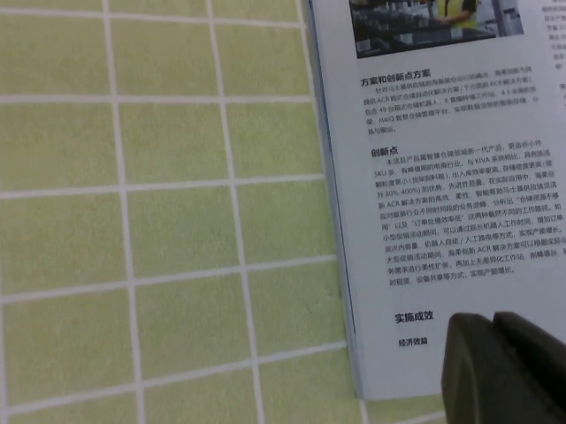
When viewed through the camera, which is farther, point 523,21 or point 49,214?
point 523,21

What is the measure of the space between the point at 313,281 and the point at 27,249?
0.437ft

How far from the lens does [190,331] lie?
246mm

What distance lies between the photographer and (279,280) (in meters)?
0.266

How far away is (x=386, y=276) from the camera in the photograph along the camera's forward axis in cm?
28.8

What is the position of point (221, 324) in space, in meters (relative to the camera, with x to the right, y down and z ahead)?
(-0.027, 0.050, 0.251)

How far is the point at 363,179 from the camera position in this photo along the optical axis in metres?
0.297

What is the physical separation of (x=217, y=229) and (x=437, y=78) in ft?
0.560

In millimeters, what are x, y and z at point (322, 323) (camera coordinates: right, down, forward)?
(21, 53, 269)

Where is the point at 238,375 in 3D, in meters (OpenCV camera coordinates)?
(-0.019, 0.073, 0.249)

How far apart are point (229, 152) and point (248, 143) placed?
0.012 meters

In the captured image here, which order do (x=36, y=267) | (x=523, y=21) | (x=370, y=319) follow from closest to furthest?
(x=36, y=267) < (x=370, y=319) < (x=523, y=21)

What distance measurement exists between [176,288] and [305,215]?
0.253 feet

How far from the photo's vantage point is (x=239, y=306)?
0.841ft

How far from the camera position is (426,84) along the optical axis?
32.6 centimetres

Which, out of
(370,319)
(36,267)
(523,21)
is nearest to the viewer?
(36,267)

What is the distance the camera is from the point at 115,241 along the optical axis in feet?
0.798

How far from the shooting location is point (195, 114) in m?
0.271

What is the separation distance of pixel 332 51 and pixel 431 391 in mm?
195

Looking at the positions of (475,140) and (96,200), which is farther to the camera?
(475,140)

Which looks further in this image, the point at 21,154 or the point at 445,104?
the point at 445,104

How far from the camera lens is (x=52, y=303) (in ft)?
0.750

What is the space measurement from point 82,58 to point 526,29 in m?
0.274
